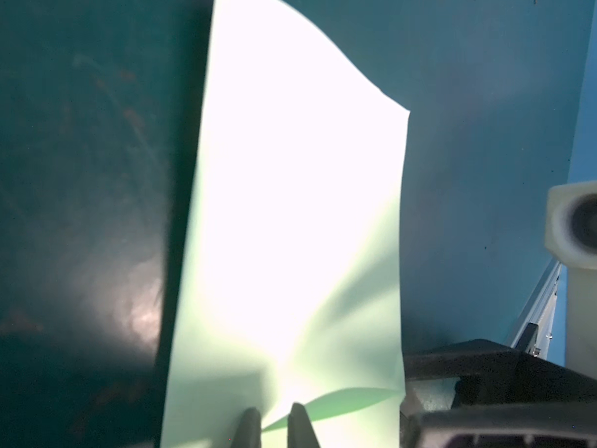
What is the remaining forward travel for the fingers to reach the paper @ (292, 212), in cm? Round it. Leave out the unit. 2
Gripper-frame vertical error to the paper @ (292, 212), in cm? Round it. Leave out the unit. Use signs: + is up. 5
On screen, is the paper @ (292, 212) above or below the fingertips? above
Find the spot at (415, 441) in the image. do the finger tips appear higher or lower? higher
